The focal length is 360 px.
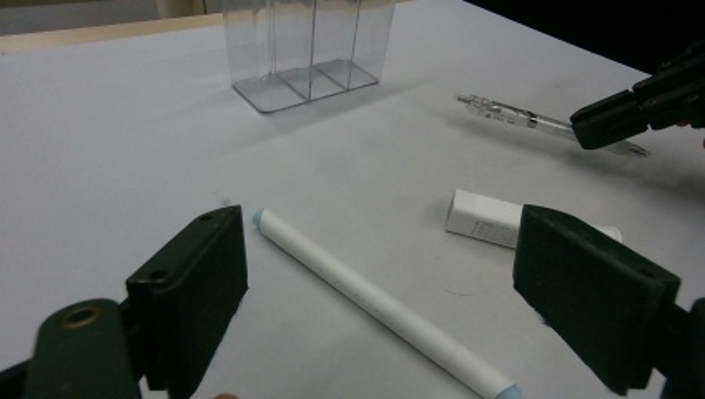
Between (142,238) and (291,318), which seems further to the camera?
(142,238)

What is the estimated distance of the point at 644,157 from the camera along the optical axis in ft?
0.984

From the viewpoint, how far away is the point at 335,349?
0.155 meters

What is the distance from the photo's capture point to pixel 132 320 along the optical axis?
2.53 inches

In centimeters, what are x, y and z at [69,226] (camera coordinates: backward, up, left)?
(-18.3, -1.4, 14.4)

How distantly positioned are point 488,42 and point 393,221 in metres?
0.368

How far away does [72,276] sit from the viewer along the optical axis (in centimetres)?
16.3

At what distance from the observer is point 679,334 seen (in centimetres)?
6.1

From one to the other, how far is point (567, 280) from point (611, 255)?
0.47 inches

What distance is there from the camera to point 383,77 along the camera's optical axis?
356 mm

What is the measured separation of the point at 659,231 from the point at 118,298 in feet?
1.042

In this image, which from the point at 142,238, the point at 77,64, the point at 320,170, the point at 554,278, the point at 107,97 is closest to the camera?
the point at 554,278

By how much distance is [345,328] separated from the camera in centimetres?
16.2

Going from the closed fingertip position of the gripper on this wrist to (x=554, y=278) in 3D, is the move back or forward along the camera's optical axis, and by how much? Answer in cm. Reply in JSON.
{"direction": "back", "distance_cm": 3.0}

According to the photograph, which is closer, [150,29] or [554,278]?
[554,278]

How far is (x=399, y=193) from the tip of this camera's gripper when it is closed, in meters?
0.122

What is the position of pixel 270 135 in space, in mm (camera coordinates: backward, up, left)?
(-262, 47, 60)

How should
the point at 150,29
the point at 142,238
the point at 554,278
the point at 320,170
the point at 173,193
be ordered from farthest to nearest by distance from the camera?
the point at 150,29 → the point at 320,170 → the point at 173,193 → the point at 142,238 → the point at 554,278

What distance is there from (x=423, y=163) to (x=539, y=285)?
0.584 ft

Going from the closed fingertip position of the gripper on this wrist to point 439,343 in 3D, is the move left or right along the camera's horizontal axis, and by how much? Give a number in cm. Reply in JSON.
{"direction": "right", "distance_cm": 2.7}

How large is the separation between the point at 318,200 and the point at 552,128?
0.664 feet

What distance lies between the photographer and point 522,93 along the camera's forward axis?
36.7 cm

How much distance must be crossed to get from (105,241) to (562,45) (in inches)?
22.39

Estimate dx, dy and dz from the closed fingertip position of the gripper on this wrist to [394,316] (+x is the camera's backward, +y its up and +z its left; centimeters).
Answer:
(-4.5, -4.4, -0.9)

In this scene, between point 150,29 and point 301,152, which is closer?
point 301,152

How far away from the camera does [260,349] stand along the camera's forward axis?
150mm

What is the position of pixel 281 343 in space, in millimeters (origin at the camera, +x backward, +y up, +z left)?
(-154, -61, 30)
